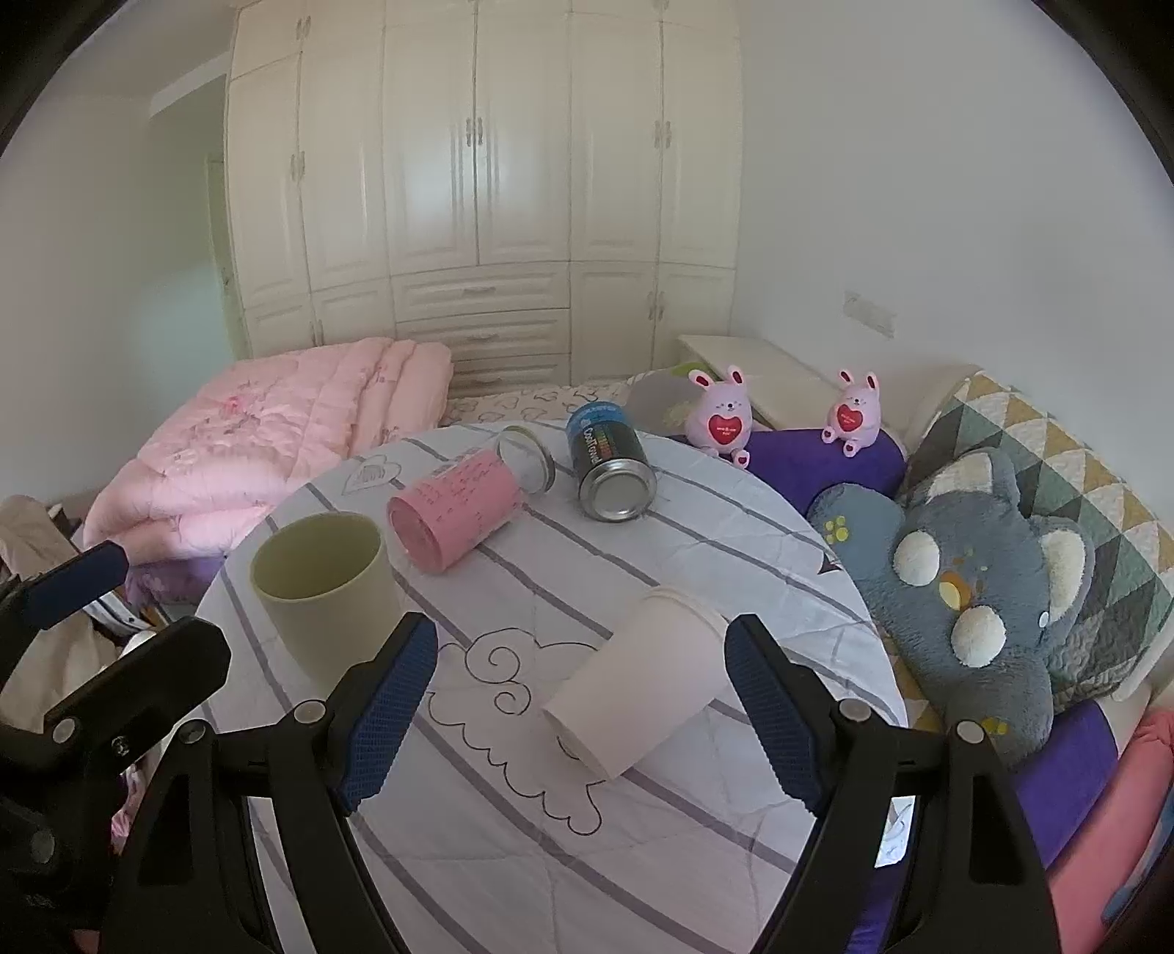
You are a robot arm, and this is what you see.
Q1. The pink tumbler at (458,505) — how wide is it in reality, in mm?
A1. 63 millimetres

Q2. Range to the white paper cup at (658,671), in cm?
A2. 20.9 centimetres

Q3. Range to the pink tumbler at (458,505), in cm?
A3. 32.3 centimetres

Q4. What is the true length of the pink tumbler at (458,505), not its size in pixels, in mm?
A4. 143 millimetres

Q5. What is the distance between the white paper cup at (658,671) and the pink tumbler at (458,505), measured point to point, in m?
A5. 0.188 metres

